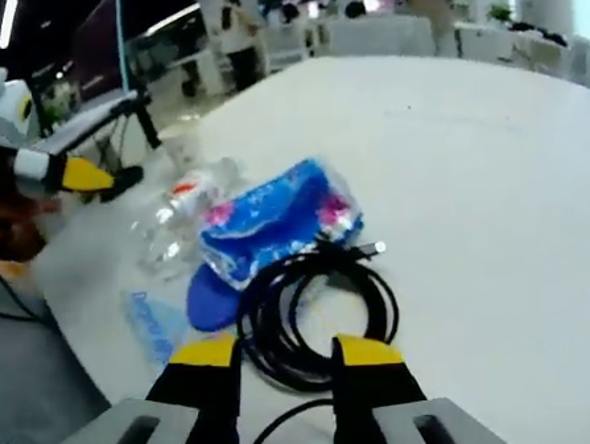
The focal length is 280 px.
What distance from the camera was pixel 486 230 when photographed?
224mm

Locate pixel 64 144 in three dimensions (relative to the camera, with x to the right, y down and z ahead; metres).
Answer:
(-0.397, -0.131, 0.347)

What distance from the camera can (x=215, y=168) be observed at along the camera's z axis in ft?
1.108

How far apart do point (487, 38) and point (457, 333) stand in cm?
330.4

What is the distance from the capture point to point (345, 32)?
972 mm

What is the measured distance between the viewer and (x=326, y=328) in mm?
195

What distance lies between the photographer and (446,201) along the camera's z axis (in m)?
0.265

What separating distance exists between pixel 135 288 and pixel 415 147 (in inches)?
15.42

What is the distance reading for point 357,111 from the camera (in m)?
0.487

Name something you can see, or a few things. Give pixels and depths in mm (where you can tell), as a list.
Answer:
- tissue pack (271, 218): 239 mm
- cable (310, 308)

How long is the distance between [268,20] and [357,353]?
3.898 metres

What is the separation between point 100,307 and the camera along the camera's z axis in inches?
9.61

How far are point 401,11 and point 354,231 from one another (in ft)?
11.509

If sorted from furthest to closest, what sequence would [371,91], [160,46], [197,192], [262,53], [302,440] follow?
[160,46] → [262,53] → [371,91] → [197,192] → [302,440]

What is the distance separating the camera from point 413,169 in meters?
0.317

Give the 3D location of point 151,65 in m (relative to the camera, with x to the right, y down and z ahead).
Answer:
(-2.491, -2.742, 3.867)

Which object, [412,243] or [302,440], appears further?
[412,243]

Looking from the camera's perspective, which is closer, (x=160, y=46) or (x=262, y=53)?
(x=262, y=53)
